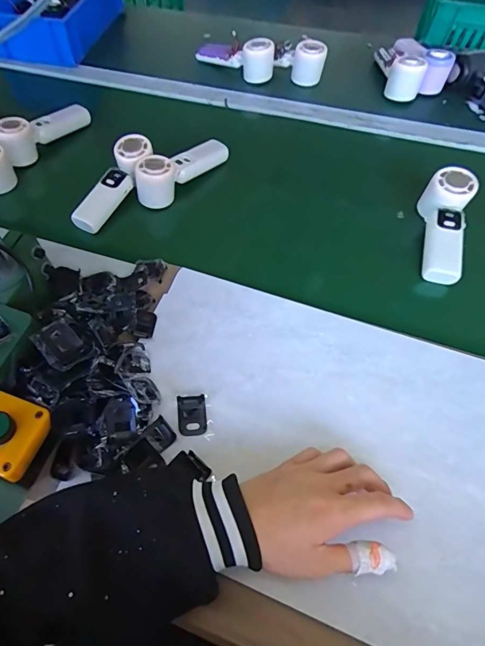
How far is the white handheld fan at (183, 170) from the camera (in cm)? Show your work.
Opposite edges: (134, 181), (229, 156)
Real size ~ 14.9 cm
Size in the image = sqrt((229 - 134)**2 + (181 - 156)**2) = 98 px
Focal length ~ 390 px
Distance from the camera = focal length * real size / size in the image = 390 * 14.9 / 98 = 59.3 cm
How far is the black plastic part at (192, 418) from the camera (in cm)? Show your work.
Opposite edges: (192, 395), (192, 436)
Real size ~ 4.3 cm
Size in the image = 436 - 395 = 41 px
Distance from the camera = focal length * real size / size in the image = 390 * 4.3 / 41 = 40.9 cm
